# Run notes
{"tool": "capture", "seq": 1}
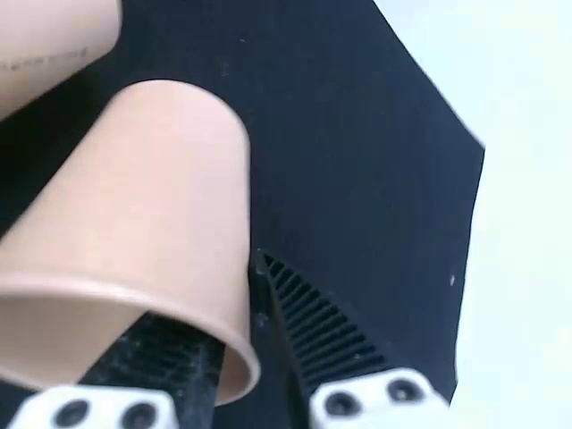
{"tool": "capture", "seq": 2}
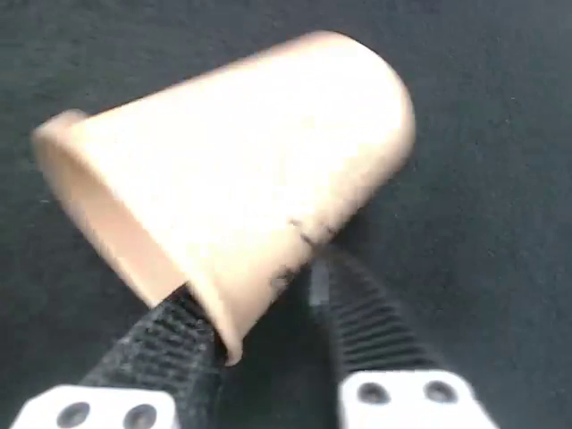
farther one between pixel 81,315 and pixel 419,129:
pixel 419,129
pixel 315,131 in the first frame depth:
0.293 m
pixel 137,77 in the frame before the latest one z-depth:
0.202 m
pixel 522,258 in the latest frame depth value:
0.201 m
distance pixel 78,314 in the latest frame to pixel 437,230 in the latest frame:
0.152 m
